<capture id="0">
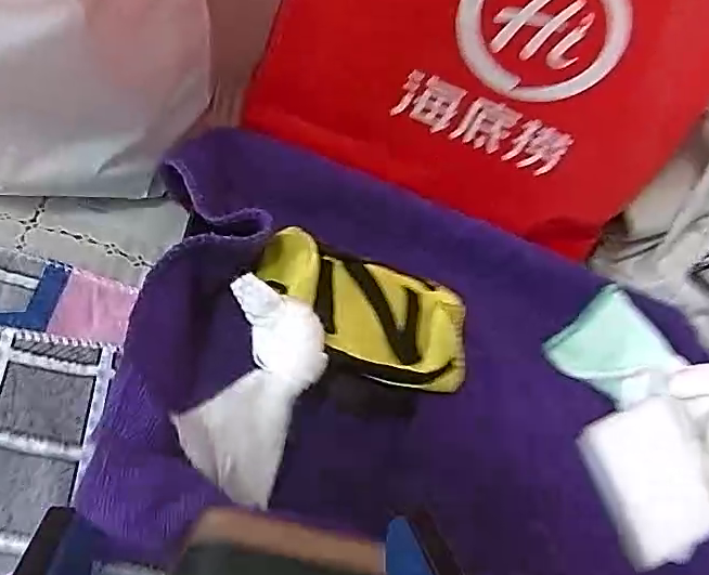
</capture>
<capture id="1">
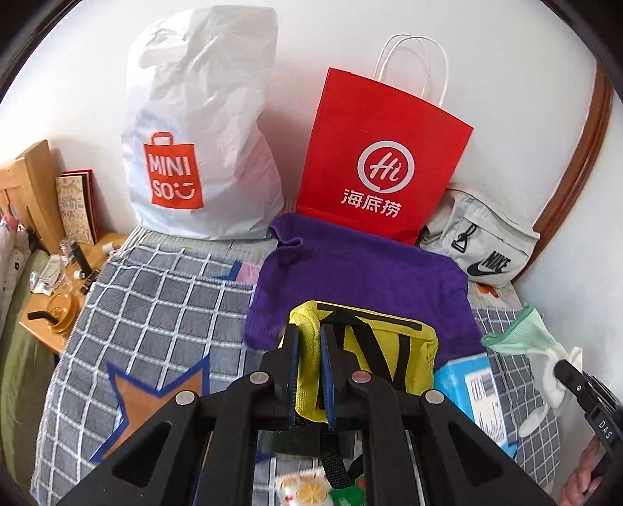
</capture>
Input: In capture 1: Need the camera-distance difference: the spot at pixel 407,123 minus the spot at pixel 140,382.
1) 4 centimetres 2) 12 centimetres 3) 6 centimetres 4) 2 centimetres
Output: 3) 6 centimetres
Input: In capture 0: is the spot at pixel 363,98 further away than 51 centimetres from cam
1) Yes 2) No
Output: 2) No
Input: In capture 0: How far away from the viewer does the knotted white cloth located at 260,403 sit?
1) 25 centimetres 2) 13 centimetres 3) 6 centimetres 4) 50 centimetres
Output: 1) 25 centimetres
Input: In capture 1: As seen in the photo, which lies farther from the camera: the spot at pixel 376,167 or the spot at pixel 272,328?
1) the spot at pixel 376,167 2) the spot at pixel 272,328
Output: 1) the spot at pixel 376,167
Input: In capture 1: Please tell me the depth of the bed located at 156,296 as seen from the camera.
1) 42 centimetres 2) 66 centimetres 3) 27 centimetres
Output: 3) 27 centimetres
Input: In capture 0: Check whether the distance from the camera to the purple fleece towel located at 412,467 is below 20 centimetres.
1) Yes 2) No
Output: 2) No
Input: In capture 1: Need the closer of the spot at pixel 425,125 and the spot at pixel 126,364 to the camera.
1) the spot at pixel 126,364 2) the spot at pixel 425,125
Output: 1) the spot at pixel 126,364
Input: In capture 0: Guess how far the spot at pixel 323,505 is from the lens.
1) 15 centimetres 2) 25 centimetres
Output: 2) 25 centimetres
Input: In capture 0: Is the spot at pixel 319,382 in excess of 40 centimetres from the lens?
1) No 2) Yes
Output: 1) No
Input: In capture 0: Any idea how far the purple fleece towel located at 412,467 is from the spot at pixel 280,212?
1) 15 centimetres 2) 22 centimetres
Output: 1) 15 centimetres
